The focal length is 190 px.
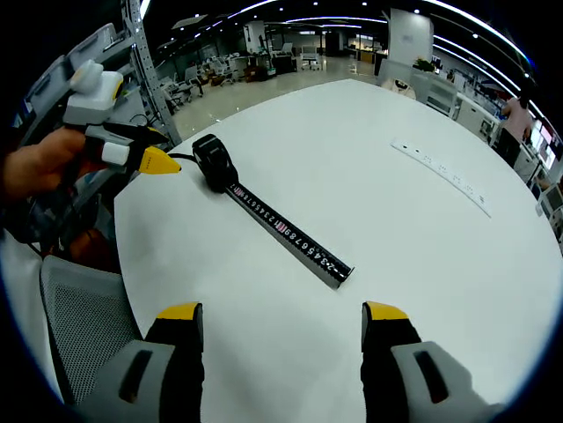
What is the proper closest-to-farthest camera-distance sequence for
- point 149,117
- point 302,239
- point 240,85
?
point 302,239
point 149,117
point 240,85

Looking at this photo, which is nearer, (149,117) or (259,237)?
(259,237)

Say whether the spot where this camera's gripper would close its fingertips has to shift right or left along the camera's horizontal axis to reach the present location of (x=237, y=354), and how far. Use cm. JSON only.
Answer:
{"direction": "left", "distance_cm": 5.6}

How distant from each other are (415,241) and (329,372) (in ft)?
0.668

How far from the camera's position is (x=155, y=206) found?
0.992 ft

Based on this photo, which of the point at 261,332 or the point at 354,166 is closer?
the point at 261,332

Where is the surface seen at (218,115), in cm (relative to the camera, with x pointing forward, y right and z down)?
(257.4, -108.7, -167.3)

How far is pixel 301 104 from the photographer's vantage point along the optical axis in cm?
51.3

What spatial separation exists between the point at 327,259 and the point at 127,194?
0.481m

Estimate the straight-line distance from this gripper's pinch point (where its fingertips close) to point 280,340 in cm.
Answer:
8.0

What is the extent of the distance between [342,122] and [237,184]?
320 mm

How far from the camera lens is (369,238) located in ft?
0.748

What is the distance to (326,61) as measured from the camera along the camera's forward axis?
415.6cm

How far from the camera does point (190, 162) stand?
373 mm

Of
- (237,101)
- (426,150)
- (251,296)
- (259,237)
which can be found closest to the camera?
(251,296)

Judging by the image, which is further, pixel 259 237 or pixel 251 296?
pixel 259 237

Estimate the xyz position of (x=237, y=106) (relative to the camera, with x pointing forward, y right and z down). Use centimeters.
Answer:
(270.9, -80.8, -190.4)

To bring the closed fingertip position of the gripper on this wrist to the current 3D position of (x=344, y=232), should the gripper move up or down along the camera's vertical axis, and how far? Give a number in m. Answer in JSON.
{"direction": "up", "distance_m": 0.043}

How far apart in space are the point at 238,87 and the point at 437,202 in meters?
4.759

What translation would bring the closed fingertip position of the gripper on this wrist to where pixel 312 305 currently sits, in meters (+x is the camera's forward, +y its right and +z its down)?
(0.062, 0.026, 0.034)

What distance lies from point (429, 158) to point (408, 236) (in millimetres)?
257

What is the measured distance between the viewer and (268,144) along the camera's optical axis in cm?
37.7

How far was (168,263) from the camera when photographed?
23.0 centimetres

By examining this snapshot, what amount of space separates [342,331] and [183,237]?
0.252 meters

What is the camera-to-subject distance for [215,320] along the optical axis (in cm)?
18.2

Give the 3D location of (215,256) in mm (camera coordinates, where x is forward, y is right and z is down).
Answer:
(232, -92, 52)

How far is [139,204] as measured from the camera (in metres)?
0.316
